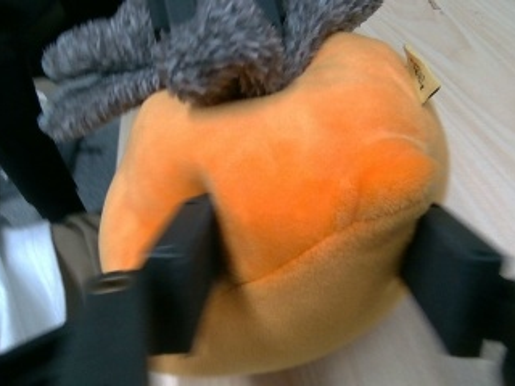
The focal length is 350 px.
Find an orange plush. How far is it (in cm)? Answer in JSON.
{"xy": [313, 158], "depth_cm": 7.7}
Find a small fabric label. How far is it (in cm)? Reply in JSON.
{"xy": [422, 81], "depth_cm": 9.4}
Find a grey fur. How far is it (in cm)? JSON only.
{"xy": [224, 60], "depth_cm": 9.9}
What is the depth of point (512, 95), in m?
0.21
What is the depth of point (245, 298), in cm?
8.2
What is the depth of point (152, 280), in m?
0.07
